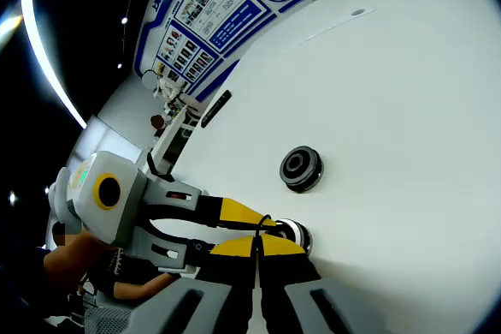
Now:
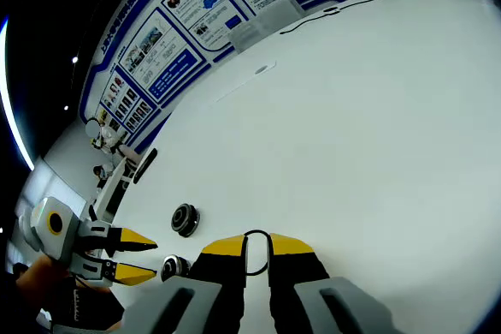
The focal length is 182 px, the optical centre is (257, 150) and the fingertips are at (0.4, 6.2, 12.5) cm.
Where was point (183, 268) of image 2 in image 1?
[305, 235]
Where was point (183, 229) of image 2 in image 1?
[304, 181]
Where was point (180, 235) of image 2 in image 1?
[292, 189]
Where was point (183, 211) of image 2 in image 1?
[304, 157]
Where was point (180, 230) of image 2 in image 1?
[299, 183]
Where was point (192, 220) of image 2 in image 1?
[317, 170]
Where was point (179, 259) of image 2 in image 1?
[298, 224]
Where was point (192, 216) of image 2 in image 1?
[317, 164]
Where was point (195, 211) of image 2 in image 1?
[319, 158]
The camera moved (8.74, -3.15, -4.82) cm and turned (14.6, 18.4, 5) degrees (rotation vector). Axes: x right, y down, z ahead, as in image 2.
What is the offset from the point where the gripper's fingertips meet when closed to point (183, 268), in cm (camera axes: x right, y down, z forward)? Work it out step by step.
Match in image 1: (305, 235)
Lens distortion: too large to triangulate
Depth by eye ≈ 15.7 cm
Right of the camera ≈ -8.1 cm
Down from the camera ≈ 12.8 cm
From the fingertips = (right, down, depth) − fingertips = (-8.1, 12.8, 15.7) − (0.4, 6.2, 12.5) = (-8.5, 6.6, 3.2) cm
Is that point where the fingertips would close? no
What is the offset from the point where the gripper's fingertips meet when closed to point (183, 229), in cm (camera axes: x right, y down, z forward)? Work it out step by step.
Match in image 1: (304, 181)
Lens distortion: too large to triangulate
Depth by eye ≈ 19.8 cm
Right of the camera ≈ -9.2 cm
Down from the camera ≈ 9.7 cm
From the fingertips = (right, down, depth) − fingertips = (-9.2, 9.7, 19.8) − (0.4, 6.2, 12.5) = (-9.6, 3.5, 7.3) cm
Is that point where the fingertips would close? no
